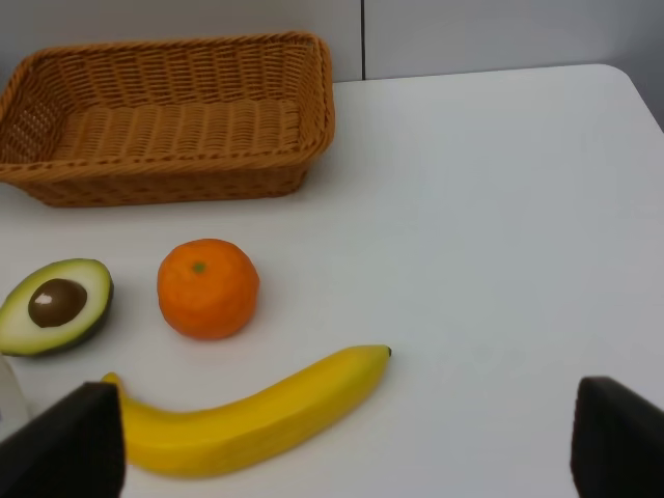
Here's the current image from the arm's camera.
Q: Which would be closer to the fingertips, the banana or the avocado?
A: The nearer one: the banana.
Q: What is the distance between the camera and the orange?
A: Around 0.430 m.
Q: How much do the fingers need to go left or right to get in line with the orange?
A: It's 0.088 m to the left.
